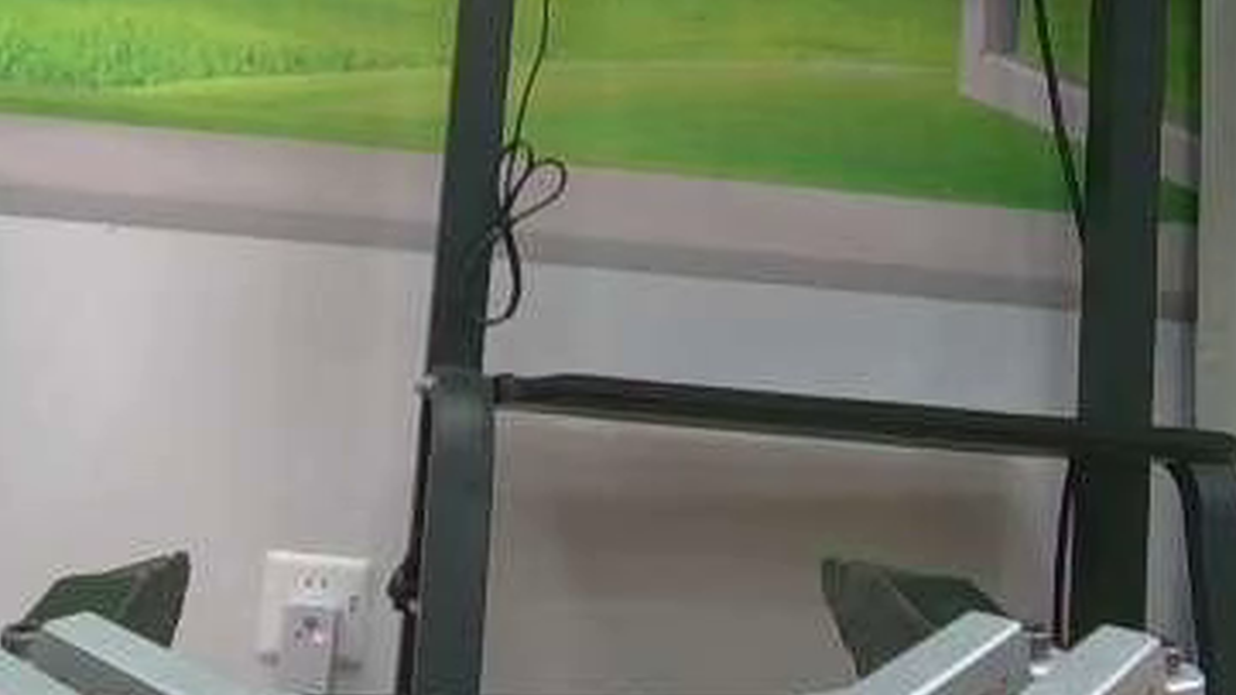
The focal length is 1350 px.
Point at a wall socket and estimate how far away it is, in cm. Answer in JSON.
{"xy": [296, 580], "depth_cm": 107.3}
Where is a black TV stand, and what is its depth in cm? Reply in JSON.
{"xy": [1111, 436], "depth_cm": 83.1}
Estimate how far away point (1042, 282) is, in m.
1.141
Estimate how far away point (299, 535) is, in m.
1.084
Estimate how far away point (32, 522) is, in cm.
107.3
